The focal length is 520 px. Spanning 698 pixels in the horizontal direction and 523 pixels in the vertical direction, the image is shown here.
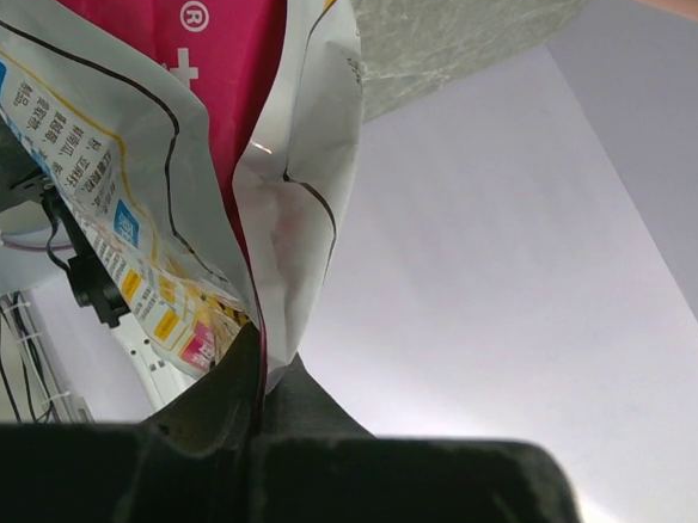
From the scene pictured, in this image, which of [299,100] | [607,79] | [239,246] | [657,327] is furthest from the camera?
[657,327]

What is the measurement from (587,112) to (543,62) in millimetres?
115

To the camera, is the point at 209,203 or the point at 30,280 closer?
the point at 209,203

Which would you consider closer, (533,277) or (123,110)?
(123,110)

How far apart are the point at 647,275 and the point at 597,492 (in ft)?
1.209

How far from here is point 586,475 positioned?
34.50 inches

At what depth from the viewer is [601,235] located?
91.4cm

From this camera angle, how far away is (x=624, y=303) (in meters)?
0.907

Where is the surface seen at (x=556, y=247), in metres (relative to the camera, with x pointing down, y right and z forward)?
(-0.022, 0.344, 0.905)

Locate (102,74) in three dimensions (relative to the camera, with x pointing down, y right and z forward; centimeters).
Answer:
(-5.5, -7.2, 14.4)

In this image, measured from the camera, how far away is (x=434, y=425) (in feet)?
2.815

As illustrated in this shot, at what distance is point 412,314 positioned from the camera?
2.856 ft

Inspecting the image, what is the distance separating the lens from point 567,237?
909 millimetres

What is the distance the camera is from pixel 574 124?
3.048ft

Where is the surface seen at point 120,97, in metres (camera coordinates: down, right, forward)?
(-0.048, -0.067, 0.145)

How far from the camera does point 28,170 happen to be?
0.458 metres

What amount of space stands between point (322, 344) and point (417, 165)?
0.343 meters

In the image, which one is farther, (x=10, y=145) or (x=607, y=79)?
(x=607, y=79)

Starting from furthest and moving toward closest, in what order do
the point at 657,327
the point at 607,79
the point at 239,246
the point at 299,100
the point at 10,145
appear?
the point at 657,327 → the point at 607,79 → the point at 10,145 → the point at 299,100 → the point at 239,246

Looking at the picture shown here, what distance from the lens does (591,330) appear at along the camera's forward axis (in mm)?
898

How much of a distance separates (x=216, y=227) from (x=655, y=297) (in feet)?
3.121

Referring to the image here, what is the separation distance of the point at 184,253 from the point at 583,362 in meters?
0.880

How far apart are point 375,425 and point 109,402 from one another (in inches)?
17.43
